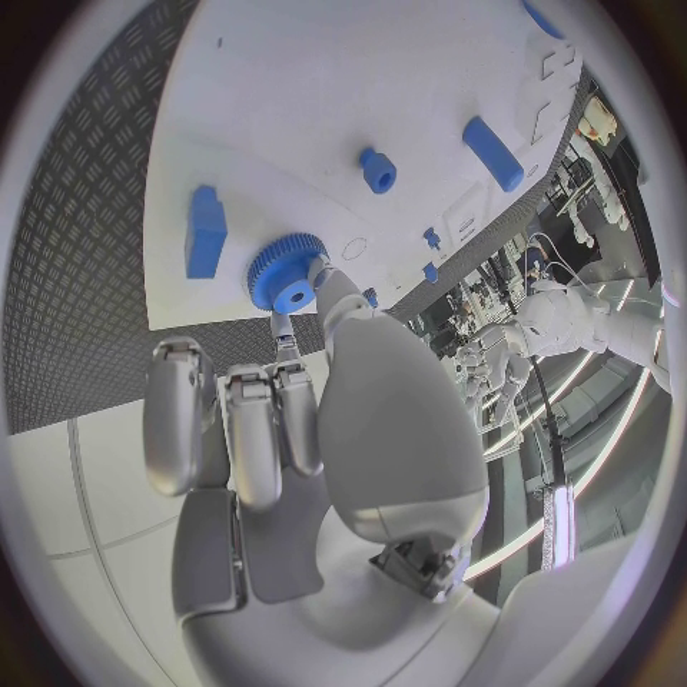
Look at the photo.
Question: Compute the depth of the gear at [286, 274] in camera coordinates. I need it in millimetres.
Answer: Approximately 115 mm.

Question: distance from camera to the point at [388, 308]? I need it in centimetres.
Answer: Approximately 40.5 cm.

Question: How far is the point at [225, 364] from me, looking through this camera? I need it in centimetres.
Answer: Approximately 21.7 cm.

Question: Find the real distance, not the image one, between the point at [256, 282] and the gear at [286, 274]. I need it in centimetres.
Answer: Approximately 1.9 cm.

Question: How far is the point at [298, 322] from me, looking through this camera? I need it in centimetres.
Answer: Approximately 23.6 cm.

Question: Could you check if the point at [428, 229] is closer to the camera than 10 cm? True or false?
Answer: False.

